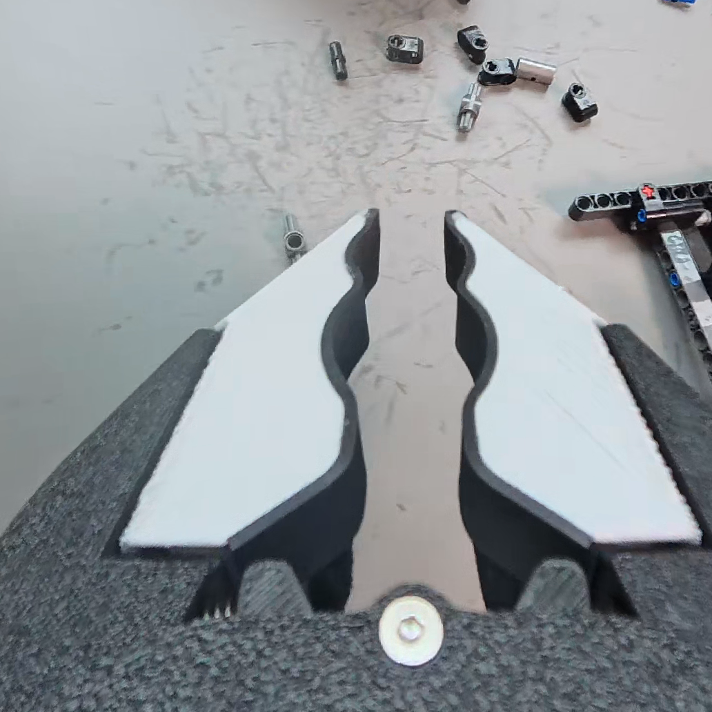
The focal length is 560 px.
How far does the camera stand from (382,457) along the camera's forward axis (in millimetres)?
188

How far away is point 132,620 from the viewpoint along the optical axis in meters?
0.064

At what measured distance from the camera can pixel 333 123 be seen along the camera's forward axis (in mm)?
211

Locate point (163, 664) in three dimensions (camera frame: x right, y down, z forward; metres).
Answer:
(-0.016, 0.026, 0.057)

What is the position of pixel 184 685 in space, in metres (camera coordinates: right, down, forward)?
(-0.014, 0.027, 0.055)

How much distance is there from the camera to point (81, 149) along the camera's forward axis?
208 millimetres

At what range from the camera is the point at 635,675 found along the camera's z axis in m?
0.051

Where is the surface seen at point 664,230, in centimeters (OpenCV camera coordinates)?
(11.8, -4.9, 19.2)

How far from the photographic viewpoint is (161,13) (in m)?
0.220

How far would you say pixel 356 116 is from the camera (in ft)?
0.693

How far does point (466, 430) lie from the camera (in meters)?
0.078

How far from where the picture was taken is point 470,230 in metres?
0.119
